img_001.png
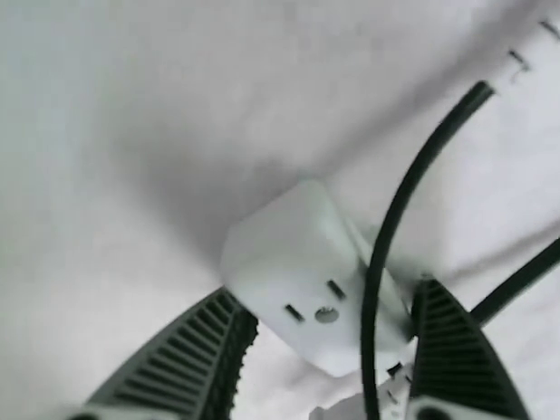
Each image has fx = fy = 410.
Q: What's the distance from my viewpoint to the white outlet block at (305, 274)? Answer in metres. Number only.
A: 0.087
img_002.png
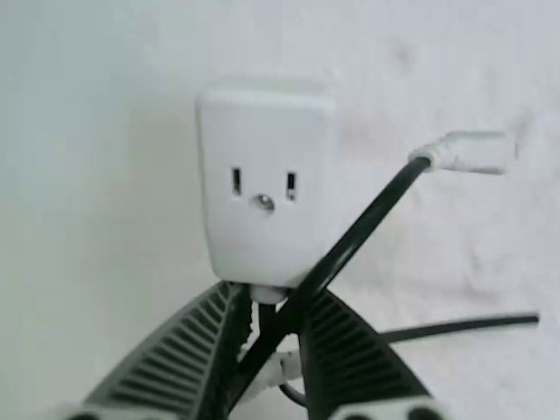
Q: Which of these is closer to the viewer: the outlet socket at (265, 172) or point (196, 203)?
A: outlet socket at (265, 172)
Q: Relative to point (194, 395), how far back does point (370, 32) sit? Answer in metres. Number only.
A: 0.134
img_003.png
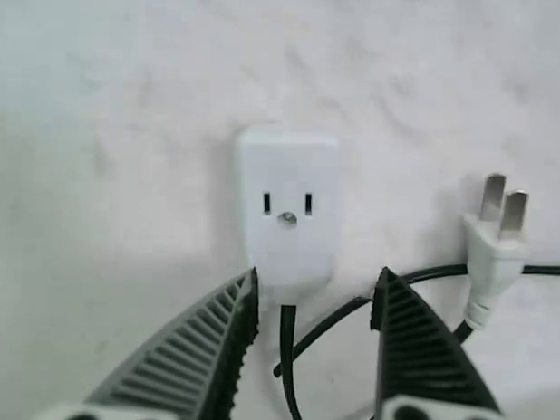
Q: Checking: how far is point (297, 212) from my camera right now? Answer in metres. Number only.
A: 0.139
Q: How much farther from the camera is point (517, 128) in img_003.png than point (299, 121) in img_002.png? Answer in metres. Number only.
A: 0.040
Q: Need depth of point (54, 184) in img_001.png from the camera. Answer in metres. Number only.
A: 0.097
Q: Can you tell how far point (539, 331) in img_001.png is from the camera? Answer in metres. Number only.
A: 0.117
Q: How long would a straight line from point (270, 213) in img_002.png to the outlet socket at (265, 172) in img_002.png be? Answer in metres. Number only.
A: 0.011
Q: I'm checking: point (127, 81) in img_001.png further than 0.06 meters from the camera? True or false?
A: True.
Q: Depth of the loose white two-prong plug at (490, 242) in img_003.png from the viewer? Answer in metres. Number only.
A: 0.142
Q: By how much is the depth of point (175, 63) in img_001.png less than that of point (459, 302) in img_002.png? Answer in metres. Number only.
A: 0.137
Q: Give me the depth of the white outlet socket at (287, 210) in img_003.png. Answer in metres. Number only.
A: 0.139
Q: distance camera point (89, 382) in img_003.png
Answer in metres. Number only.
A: 0.174
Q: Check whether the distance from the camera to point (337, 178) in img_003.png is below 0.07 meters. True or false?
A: False.
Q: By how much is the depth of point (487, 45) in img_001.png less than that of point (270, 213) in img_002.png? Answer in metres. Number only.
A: 0.027
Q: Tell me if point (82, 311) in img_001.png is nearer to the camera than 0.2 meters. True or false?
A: True.
